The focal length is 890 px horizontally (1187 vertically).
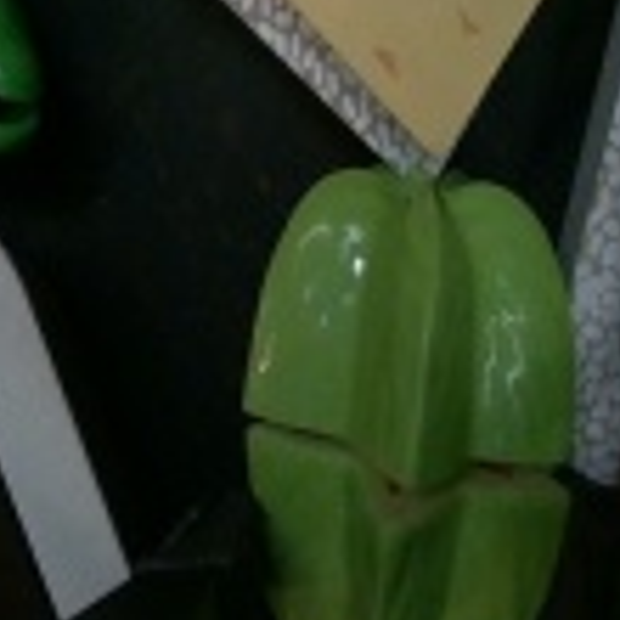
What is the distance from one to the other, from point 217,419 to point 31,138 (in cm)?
4.8

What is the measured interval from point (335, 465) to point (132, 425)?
53mm

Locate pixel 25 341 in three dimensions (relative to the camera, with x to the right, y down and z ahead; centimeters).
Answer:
(-4.2, 0.4, 13.4)

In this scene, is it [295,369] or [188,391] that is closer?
[295,369]

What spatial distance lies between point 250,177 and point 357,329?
0.136ft

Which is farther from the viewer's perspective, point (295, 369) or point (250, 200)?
point (250, 200)

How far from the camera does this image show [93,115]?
0.518ft

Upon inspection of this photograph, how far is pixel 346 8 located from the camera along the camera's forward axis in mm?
124

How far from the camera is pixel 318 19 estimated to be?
0.125m

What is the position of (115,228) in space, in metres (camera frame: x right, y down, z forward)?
(-0.034, -0.011, 0.160)

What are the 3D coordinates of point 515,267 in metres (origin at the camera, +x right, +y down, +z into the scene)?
(0.029, -0.004, 0.124)

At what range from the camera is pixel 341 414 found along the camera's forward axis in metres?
0.124

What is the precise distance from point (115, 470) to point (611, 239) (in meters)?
0.084

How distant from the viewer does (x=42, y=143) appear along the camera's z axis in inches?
6.29

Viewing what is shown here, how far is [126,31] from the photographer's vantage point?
0.156 meters

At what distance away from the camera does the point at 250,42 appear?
154mm

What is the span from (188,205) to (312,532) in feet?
0.175

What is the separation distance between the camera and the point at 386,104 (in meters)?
0.125

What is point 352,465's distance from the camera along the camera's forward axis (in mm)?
123

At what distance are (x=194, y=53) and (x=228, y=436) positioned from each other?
5.1 centimetres
